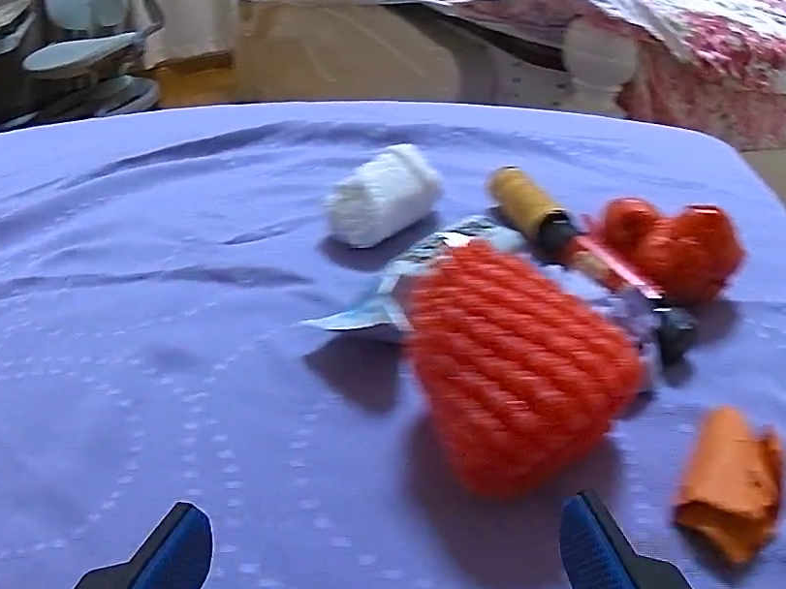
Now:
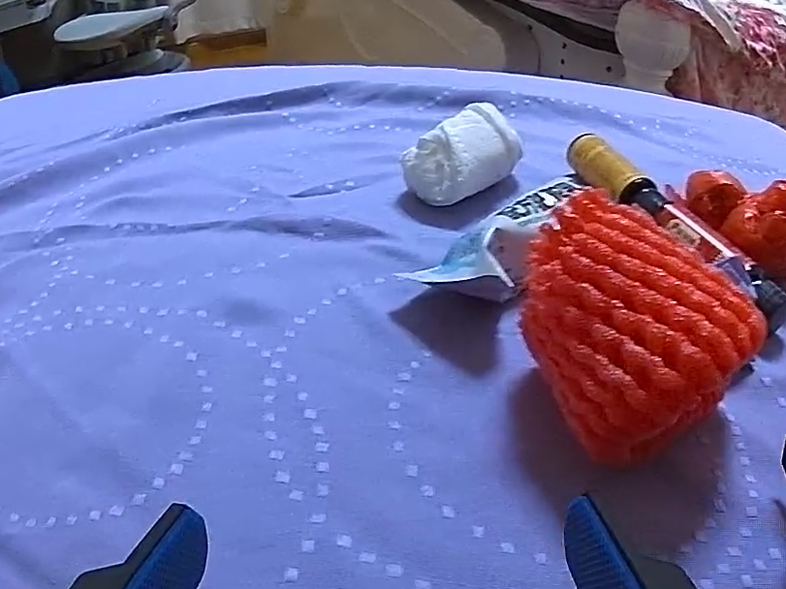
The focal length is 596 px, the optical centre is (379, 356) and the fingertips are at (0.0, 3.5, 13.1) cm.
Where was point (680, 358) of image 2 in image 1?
[543, 402]
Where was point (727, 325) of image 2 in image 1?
[593, 367]
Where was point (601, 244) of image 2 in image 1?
[472, 295]
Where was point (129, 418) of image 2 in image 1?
[70, 461]
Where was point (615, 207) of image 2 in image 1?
[494, 255]
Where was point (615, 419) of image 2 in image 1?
[485, 458]
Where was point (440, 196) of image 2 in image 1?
[359, 239]
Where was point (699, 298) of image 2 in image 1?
[565, 343]
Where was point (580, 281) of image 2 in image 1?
[451, 331]
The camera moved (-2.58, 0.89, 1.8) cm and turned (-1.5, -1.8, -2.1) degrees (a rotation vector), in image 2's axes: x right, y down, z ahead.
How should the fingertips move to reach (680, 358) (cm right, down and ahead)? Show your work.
Match in image 1: (543, 402)
Lens distortion: too large to triangulate
Depth ≈ 12.8 cm
Right of the camera ≈ 7.1 cm
Down from the camera ≈ 0.0 cm
Offset = (right, down, depth) - fingertips = (7.1, 0.0, 12.8) - (0.0, 3.5, 13.1) = (7.1, -3.5, -0.3) cm
If I closed now, would that point be between the fingertips? no
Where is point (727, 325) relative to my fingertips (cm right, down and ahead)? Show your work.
Match in image 1: (593, 367)
Lens distortion: too large to triangulate
Depth ≈ 12.9 cm
Right of the camera ≈ 8.6 cm
Down from the camera ≈ -0.8 cm
Offset = (right, down, depth) - fingertips = (8.6, -0.8, 12.9) - (0.0, 3.5, 13.1) = (8.6, -4.3, -0.2) cm
If I closed now, would that point be between the fingertips? no
